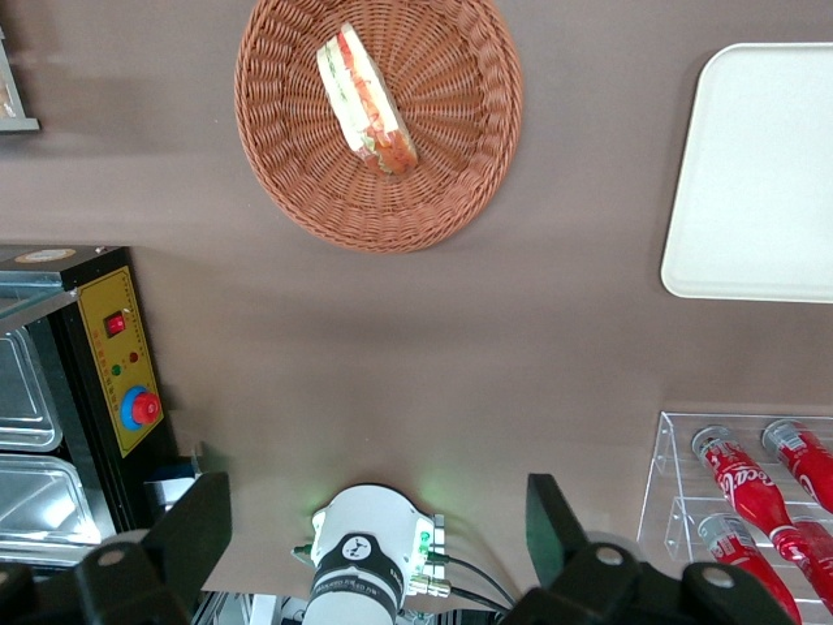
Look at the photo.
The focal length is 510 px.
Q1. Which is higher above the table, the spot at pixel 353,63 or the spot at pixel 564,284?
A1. The spot at pixel 353,63

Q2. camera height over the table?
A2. 23.5 inches

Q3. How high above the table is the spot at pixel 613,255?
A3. 0.0 inches

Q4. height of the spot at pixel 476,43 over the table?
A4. 1.0 inches

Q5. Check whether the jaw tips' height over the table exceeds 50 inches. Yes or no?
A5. No

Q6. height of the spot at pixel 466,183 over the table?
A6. 1.2 inches

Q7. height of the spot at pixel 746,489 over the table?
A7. 4.8 inches

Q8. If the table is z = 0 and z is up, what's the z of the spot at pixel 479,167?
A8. 1.3 inches

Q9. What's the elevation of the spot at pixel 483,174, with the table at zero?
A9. 1.6 inches

